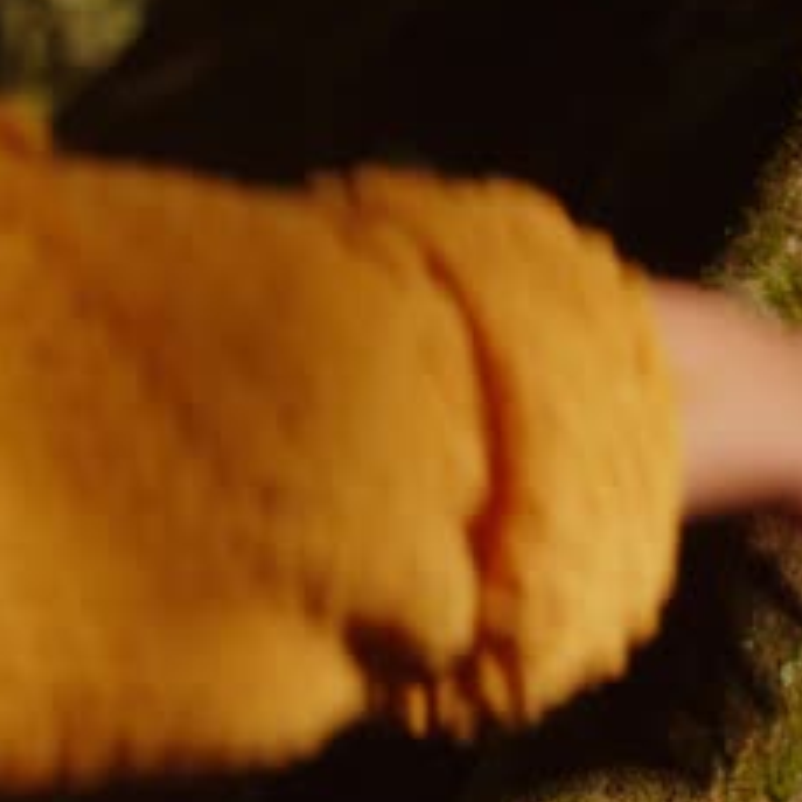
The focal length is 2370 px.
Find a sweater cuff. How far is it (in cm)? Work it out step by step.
Location: (551, 446)
Endpoints: (523, 187), (579, 684)
Size in the image = √((579 − 523)² + (684 − 187)²) = 500 px
Actual size ≈ 12.0 cm
Depth = focal length × actual size / size in the image = 2370 × 12.0 / 500 = 56.9 cm
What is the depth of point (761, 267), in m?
0.812
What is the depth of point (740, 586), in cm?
80.2
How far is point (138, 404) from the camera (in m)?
0.541
